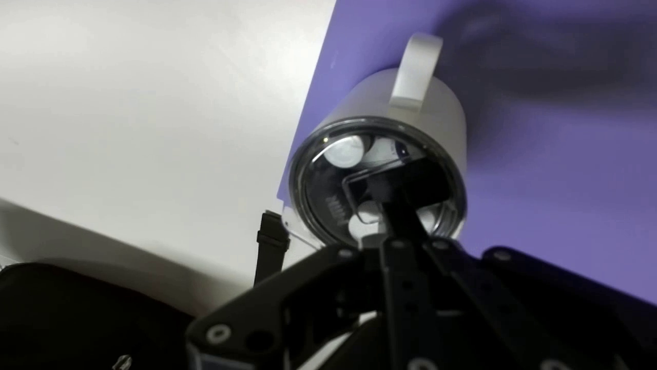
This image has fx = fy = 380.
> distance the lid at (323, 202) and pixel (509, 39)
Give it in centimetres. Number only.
14.4
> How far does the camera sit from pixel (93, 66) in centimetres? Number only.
31.6
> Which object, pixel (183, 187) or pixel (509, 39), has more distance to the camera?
pixel (183, 187)
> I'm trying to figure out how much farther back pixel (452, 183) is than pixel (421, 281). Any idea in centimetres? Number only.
6.6
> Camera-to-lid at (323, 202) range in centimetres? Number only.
19.4
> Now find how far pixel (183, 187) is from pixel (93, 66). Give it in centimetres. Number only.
12.5
